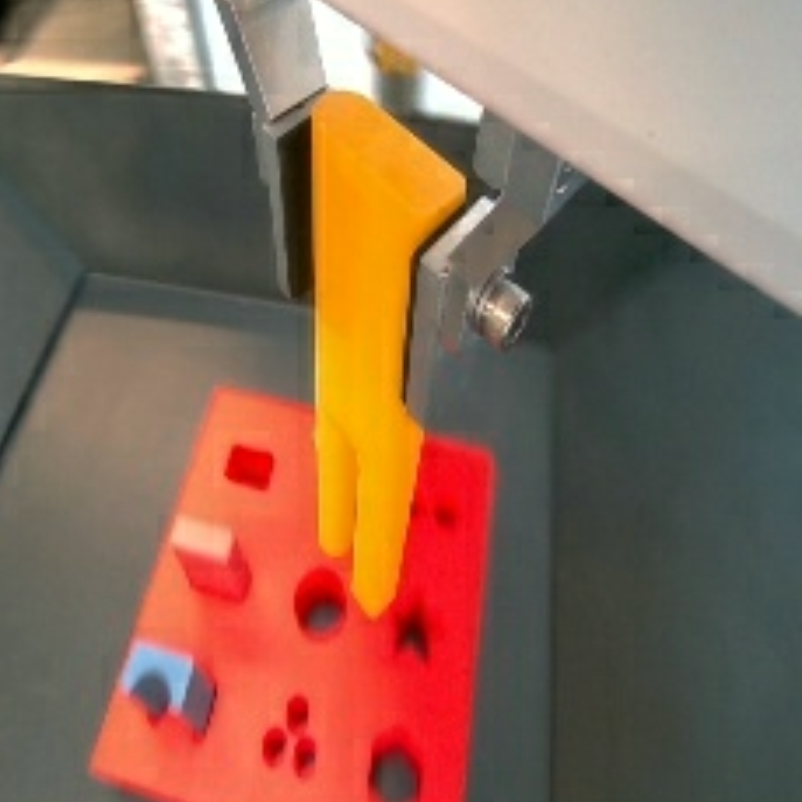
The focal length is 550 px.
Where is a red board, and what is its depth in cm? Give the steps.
Location: (309, 726)
Opposite edges: (149, 598), (473, 674)
Apparent size = √((473 − 149)² + (674 − 598)²) = 333 px
True size ≈ 22.6 cm
Depth = focal length × true size / apparent size = 550 × 22.6 / 333 = 37.3 cm
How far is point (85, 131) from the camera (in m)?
0.49
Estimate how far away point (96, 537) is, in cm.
46.2
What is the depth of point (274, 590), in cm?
38.5
